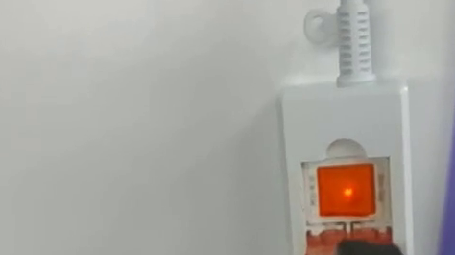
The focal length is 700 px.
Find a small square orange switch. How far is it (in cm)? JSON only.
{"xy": [345, 179], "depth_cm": 26.7}
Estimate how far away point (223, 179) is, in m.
0.312
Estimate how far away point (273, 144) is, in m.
0.305
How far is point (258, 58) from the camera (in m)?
0.297
